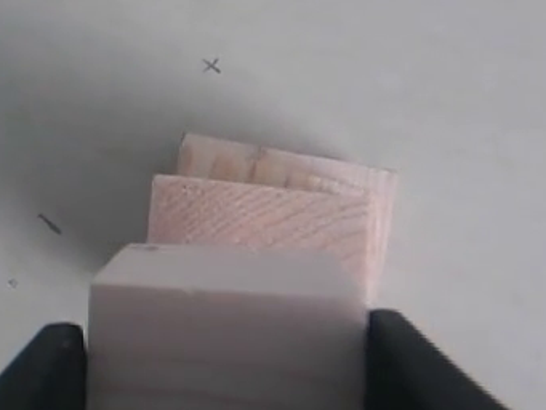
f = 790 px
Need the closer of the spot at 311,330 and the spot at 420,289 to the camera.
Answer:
The spot at 311,330.
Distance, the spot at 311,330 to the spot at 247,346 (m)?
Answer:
Approximately 0.009 m.
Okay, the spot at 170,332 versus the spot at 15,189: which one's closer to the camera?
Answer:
The spot at 170,332.
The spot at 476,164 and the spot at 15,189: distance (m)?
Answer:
Approximately 0.213 m.
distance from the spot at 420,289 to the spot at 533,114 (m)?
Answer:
Approximately 0.093 m.
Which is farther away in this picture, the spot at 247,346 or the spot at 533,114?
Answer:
The spot at 533,114.
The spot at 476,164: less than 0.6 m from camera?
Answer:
Yes.
